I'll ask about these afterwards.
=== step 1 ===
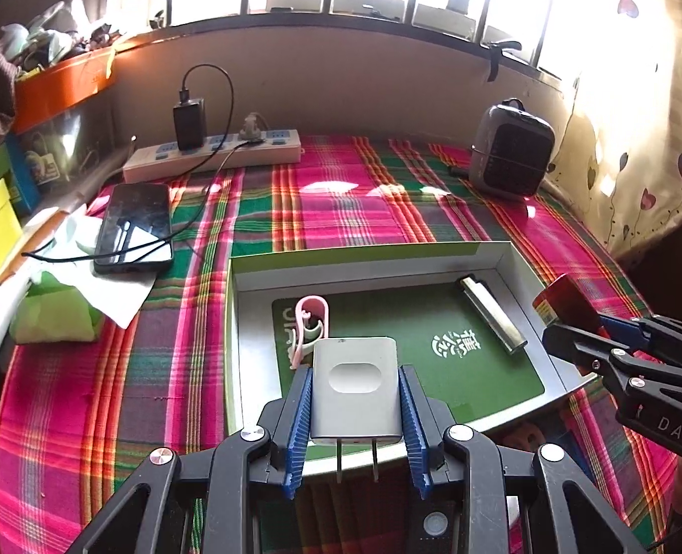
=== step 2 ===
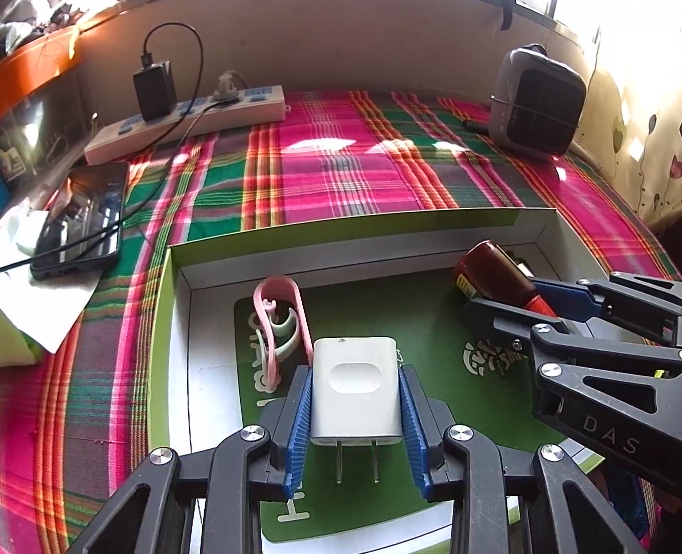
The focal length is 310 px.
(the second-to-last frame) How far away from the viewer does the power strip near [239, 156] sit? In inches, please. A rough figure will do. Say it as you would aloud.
fifteen inches
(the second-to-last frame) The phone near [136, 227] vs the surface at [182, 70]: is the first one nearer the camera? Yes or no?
yes
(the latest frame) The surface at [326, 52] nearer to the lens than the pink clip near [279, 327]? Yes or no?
no
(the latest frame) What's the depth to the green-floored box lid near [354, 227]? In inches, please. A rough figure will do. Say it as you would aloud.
six inches
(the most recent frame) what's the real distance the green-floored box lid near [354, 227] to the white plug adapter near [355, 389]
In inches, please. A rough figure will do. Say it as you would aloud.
three inches
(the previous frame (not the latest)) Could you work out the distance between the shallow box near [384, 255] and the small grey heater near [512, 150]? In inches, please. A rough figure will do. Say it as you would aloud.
eleven inches
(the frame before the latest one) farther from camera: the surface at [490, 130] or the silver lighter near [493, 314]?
the surface at [490, 130]
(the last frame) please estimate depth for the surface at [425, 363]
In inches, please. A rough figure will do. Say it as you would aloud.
five inches
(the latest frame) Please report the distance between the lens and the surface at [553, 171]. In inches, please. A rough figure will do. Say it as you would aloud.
twelve inches
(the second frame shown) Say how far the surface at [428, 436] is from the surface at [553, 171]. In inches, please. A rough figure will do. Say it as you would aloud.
fifteen inches
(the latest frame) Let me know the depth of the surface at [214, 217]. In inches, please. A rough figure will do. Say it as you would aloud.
eight inches
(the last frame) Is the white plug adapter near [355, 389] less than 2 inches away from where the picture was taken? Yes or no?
no
